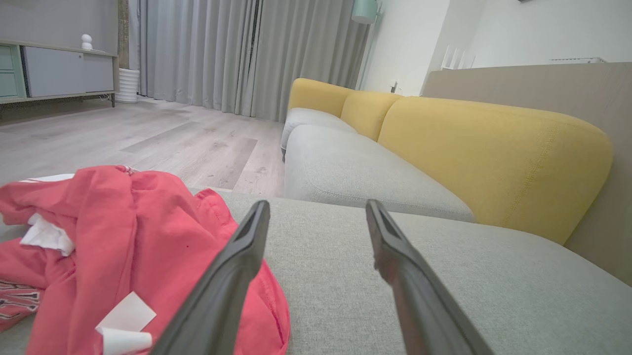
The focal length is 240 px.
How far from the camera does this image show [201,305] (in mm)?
62

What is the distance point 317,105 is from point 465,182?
2.165 meters

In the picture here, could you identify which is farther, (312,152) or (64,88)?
(64,88)

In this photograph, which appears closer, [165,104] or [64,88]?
[64,88]

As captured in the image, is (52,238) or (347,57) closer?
(52,238)

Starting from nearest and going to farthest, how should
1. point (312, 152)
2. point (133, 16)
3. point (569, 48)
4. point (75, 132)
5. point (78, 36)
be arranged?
point (312, 152), point (569, 48), point (75, 132), point (78, 36), point (133, 16)

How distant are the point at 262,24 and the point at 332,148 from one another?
2.994m

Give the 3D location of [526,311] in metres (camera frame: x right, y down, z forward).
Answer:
(0.254, 0.149, 0.281)

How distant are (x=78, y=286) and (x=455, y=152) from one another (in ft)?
3.523

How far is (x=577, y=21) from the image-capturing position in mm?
1048

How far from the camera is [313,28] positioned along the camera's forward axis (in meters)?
3.197

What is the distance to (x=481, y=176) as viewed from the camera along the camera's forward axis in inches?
31.48

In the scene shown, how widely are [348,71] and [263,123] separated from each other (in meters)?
1.452

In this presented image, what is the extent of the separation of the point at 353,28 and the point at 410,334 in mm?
3925

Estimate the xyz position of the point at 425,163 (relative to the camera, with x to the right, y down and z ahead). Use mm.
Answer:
(499, -113, 1107)

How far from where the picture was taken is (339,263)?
11.52 inches

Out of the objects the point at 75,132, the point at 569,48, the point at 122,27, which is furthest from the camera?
the point at 122,27

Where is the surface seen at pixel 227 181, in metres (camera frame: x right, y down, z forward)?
(-0.493, -0.041, 1.341)

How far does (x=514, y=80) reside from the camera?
1.082m

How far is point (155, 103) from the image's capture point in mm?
2907

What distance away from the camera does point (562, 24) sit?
3.665ft

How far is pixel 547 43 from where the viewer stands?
3.881 ft

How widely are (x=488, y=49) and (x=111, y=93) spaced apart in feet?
10.502
